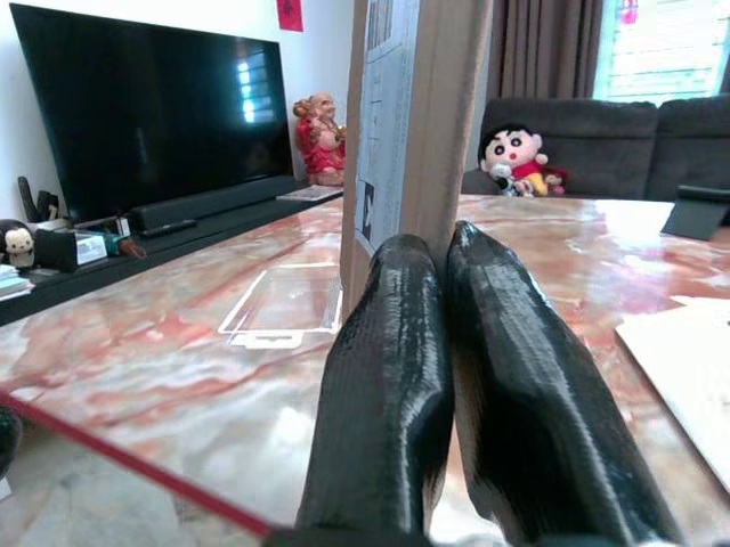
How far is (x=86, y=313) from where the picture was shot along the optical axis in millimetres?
481

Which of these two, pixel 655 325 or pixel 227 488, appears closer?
pixel 227 488

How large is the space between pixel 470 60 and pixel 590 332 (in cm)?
35.0

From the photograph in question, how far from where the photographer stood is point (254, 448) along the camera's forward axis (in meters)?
0.271

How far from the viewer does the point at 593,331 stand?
382 mm

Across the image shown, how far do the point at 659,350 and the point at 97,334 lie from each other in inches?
18.87

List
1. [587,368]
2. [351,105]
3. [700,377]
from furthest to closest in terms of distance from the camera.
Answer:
[700,377], [351,105], [587,368]

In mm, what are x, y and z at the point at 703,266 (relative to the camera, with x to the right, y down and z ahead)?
(379, -1, 512)

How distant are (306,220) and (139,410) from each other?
1.844ft

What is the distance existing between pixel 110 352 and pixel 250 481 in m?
0.220

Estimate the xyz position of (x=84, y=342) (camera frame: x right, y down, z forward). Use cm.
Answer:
(-25.4, 6.9, 41.7)

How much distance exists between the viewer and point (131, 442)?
0.282 m

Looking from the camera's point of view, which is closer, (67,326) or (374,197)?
(374,197)

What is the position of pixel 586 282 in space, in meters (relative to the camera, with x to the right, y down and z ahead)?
(0.235, 0.016, 0.485)

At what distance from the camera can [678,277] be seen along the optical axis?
48.3 cm

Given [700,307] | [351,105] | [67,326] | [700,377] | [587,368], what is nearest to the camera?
[587,368]

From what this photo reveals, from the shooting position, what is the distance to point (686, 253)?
55.7 cm

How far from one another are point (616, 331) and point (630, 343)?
22 millimetres

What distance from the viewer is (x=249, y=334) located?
40.9cm

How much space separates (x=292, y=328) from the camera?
41.4 cm

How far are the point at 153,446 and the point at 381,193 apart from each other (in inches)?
9.11

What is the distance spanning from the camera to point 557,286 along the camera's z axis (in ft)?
1.559

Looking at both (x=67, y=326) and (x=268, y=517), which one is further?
(x=67, y=326)
